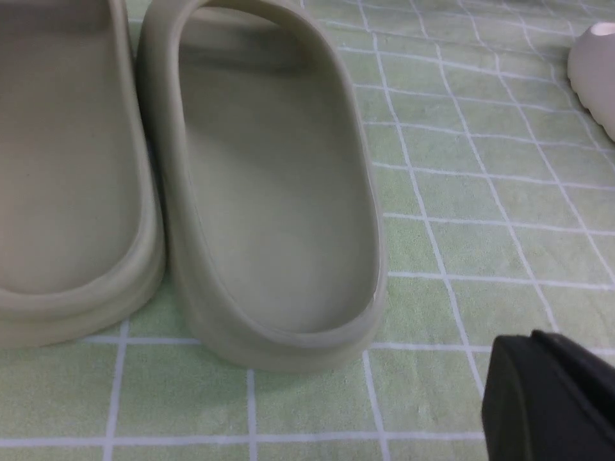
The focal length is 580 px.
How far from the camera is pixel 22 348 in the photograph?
8.13 inches

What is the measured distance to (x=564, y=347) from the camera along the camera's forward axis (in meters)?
0.108

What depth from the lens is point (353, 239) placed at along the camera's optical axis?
0.249 meters

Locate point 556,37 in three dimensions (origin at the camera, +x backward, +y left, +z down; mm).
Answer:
(-505, -214, -166)

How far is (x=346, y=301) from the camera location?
0.232 meters

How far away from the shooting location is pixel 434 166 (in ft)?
1.110

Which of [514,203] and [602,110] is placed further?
[602,110]

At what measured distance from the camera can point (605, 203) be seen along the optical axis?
0.349 meters

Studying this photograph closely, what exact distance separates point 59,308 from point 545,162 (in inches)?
11.71

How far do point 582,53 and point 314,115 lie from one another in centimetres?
26.6

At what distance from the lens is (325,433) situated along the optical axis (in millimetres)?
210

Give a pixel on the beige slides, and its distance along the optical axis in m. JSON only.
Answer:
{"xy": [148, 178], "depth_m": 0.239}

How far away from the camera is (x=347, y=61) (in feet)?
1.308

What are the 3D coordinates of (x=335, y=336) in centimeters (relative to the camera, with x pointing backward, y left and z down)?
(-21.4, -1.0, 3.9)

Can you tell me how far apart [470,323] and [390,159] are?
11.3 cm

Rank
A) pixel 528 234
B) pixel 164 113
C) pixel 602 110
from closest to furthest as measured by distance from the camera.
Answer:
1. pixel 164 113
2. pixel 528 234
3. pixel 602 110

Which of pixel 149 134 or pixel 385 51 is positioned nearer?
pixel 149 134

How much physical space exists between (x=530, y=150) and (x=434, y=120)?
0.213 feet
